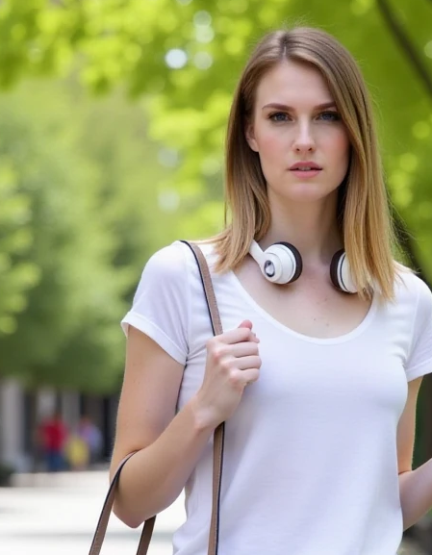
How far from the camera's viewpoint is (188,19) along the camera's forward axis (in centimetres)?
1791

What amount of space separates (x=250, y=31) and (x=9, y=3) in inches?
111

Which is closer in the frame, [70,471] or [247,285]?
[247,285]

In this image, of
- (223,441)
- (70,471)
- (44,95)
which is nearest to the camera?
(223,441)

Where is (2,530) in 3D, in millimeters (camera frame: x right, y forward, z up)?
(-2714, 23238, -3212)

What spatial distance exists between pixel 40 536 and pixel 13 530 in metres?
1.19

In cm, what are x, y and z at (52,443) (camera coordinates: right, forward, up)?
(-438, 4912, -446)

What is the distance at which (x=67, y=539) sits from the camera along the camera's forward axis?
2168 cm

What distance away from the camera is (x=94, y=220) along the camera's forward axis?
4358 cm

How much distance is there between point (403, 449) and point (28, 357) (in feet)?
120

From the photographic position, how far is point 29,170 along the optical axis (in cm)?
3664

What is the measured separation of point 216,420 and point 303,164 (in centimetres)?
51

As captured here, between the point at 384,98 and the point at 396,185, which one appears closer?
the point at 384,98

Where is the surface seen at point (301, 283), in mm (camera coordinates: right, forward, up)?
(143, 3065, -10)

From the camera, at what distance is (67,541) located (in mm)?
21290

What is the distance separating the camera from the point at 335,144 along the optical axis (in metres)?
3.06

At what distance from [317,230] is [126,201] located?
1825 inches

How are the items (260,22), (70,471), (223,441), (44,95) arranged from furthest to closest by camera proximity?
(70,471) > (44,95) > (260,22) > (223,441)

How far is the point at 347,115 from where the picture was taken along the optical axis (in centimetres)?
303

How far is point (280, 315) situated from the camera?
299cm

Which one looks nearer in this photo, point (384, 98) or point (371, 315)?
point (371, 315)

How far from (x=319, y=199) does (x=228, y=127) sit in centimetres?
20

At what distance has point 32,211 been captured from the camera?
39.0 metres
